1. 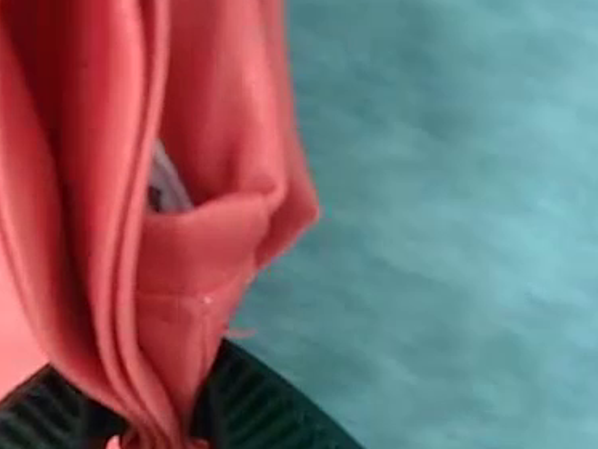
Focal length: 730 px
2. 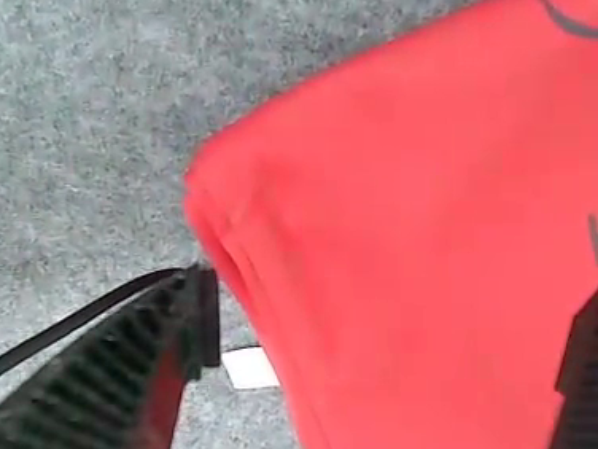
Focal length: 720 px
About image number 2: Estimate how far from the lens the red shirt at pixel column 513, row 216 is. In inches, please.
7.3
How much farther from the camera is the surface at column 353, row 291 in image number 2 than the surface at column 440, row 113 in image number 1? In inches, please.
1.7
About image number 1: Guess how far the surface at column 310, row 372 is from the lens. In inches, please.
6.6
